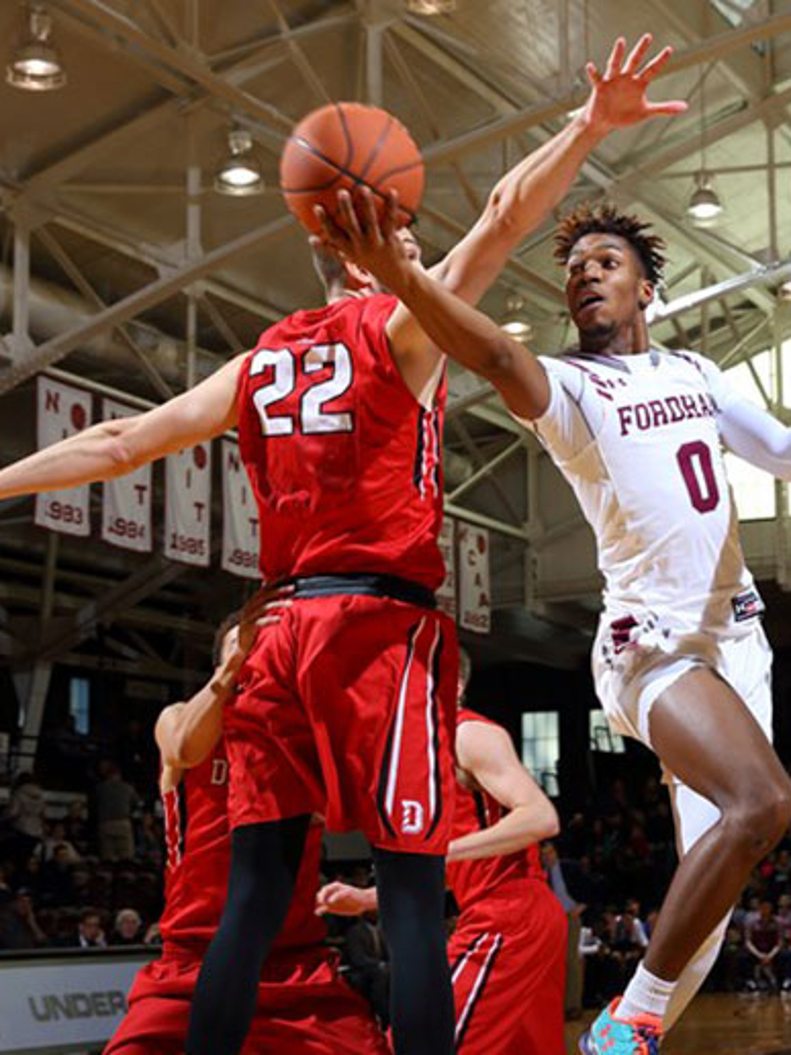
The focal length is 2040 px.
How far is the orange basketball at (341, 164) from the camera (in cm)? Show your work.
Edge pixels: (279, 168), (425, 168)
Actual size: about 26.7 cm
Size in the image = 425 - 279 = 146 px
Depth = focal length * actual size / size in the image = 2040 * 26.7 / 146 = 373.1 cm
